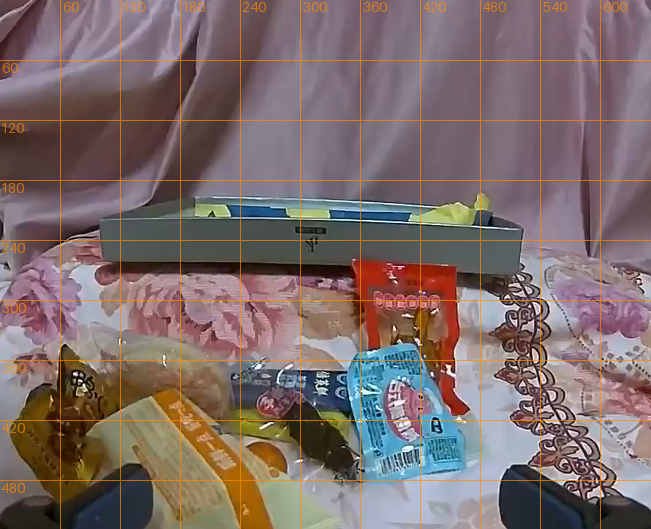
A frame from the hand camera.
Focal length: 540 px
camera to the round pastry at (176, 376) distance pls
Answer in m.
Roughly 0.286 m.

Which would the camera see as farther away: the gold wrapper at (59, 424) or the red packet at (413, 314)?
The red packet.

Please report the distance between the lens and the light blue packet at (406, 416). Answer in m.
Roughly 0.322 m.

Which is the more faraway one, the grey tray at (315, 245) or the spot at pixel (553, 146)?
The spot at pixel (553, 146).

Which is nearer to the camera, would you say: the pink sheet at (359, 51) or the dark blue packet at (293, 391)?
The dark blue packet.

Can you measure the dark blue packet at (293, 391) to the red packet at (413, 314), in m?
Roughly 0.110 m.

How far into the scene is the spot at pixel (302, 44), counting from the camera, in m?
Roughly 0.702 m.

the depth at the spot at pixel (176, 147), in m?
Roughly 0.612 m.

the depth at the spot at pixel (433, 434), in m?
Roughly 0.315 m.

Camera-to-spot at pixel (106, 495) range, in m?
Roughly 0.094 m.

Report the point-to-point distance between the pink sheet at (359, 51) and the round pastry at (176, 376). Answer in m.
Roughly 0.536 m.

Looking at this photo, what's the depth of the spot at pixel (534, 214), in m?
Roughly 0.757 m.

